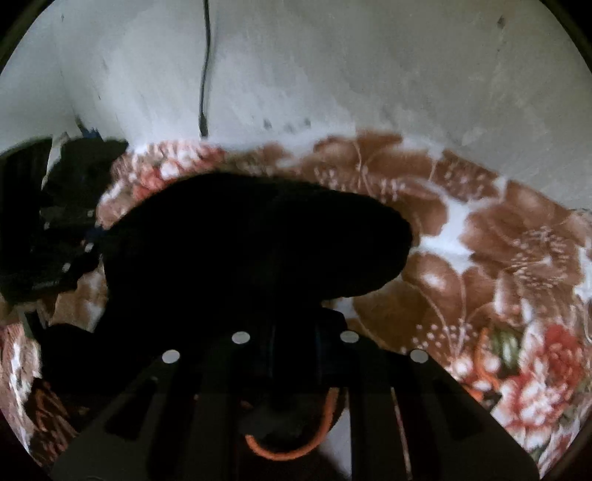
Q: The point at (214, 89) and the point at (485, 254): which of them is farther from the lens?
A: the point at (214, 89)
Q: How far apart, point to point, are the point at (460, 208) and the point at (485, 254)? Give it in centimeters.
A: roughly 5.5 cm
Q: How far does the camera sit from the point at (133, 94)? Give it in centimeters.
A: roughly 34.4 cm
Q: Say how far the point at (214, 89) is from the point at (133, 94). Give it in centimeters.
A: roughly 26.9 cm
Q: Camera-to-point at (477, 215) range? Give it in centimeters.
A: roughly 17.7 cm
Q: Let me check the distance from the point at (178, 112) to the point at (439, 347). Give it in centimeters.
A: roughly 53.3 cm
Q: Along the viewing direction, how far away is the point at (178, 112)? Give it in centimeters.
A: roughly 35.1 cm
